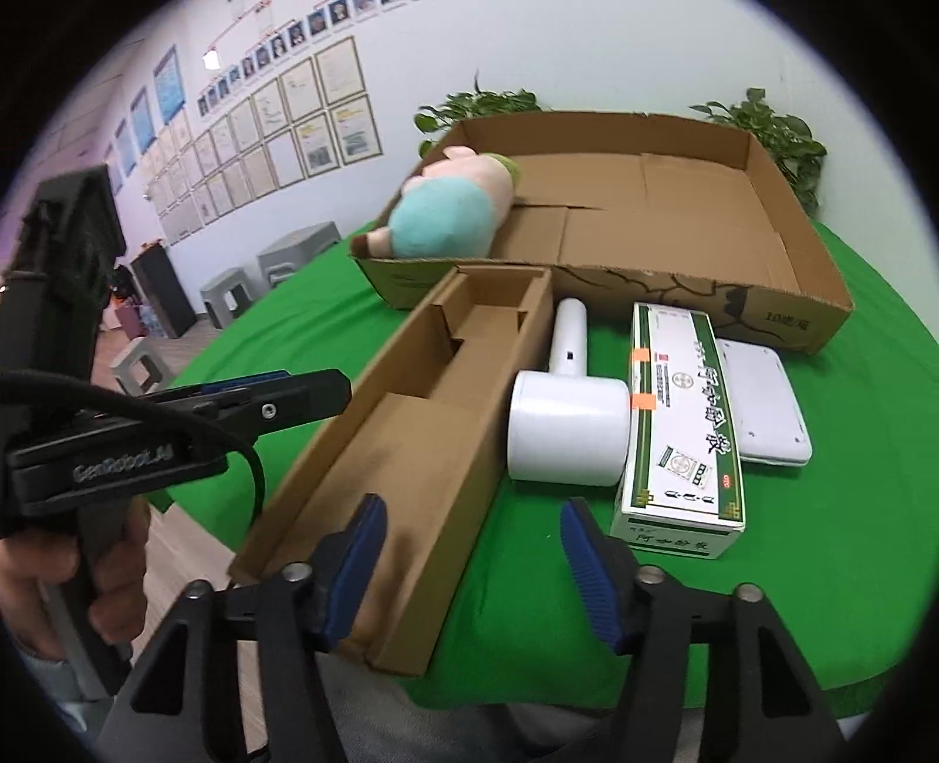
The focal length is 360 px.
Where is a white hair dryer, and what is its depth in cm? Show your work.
Location: (568, 419)
Endpoints: (513, 386), (628, 395)
Apparent size = √((628 - 513)² + (395 - 386)²) = 115 px
Physical size ≈ 5.5 cm
Depth = focal length · physical size / apparent size = 360 · 5.5 / 115 = 17.2 cm
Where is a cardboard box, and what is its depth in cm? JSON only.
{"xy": [640, 208], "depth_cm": 32.6}
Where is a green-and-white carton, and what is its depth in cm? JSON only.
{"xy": [679, 499], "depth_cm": 13.2}
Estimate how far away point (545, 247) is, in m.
0.331
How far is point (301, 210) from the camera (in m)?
1.641
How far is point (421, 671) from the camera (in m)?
0.115
